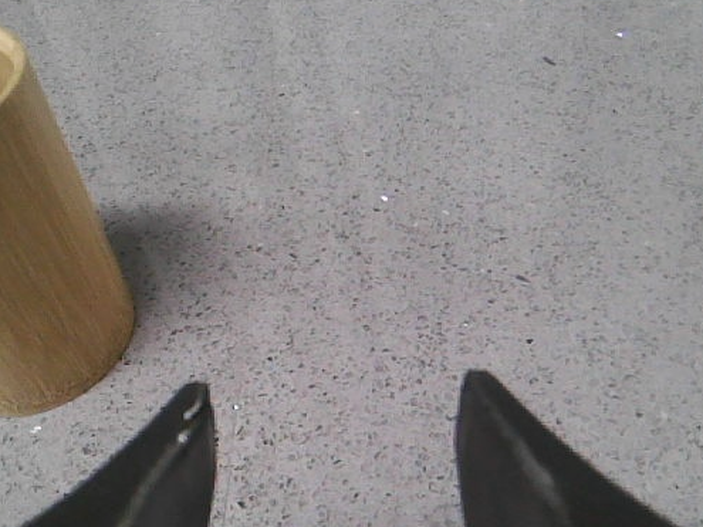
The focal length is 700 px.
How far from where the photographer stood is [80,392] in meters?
0.280

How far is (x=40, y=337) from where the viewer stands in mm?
248

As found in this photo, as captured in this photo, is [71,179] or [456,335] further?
[456,335]

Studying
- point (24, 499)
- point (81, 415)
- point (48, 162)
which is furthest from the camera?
point (81, 415)

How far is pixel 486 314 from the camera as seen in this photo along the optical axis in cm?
30.1

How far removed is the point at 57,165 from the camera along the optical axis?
227 mm

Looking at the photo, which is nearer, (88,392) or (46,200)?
(46,200)

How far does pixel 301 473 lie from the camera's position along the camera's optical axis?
0.847ft

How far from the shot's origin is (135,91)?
420 millimetres

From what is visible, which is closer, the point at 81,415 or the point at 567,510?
the point at 567,510

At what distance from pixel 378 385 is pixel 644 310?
11.7 cm

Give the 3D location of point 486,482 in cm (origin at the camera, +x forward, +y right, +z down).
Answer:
(9.7, 1.8, 3.0)

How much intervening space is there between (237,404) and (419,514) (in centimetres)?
8.1

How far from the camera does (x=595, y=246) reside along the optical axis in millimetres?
324

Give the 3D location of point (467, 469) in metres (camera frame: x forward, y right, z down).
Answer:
(0.107, 0.017, 0.031)

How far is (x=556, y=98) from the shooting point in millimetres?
398

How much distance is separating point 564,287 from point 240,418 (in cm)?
14.9

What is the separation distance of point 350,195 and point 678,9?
26.6cm

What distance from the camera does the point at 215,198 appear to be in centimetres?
35.6

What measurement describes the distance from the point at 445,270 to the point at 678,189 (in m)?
0.126

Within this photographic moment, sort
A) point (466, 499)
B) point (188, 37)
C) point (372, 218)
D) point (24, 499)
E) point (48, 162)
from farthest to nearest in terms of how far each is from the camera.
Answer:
point (188, 37) → point (372, 218) → point (24, 499) → point (48, 162) → point (466, 499)

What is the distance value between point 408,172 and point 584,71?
0.444ft

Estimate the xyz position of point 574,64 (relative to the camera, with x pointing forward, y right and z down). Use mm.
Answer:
(419, 133, -119)
